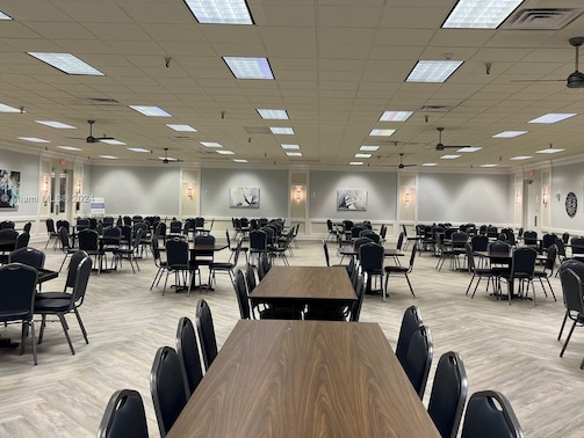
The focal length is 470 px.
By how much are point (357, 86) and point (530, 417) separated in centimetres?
506

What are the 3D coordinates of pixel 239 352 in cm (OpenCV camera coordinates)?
(-26, 67, 240)

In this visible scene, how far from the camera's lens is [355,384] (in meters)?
1.96

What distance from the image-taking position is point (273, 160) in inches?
754

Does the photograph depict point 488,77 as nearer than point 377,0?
No

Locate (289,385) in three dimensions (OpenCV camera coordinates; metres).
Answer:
(-0.01, 0.68, 1.95)

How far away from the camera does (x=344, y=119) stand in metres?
9.79

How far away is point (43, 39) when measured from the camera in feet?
18.1

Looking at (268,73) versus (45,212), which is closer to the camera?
(268,73)

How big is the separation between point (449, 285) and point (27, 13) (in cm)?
845

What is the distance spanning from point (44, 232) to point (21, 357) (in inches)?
584

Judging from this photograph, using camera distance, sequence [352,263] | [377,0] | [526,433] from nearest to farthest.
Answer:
[526,433], [377,0], [352,263]

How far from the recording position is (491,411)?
5.06ft

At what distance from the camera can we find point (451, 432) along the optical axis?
1.85 m

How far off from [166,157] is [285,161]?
478cm

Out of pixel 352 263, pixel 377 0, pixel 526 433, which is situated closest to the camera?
pixel 526 433

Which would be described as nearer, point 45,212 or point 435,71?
point 435,71

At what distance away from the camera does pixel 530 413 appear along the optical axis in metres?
3.58

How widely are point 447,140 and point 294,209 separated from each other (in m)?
9.84

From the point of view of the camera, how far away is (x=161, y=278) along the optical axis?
10.1 metres

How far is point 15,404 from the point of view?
375 centimetres

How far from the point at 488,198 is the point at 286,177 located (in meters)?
9.25

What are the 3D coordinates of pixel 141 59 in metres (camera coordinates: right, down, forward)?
(-1.97, -2.09, 6.14)
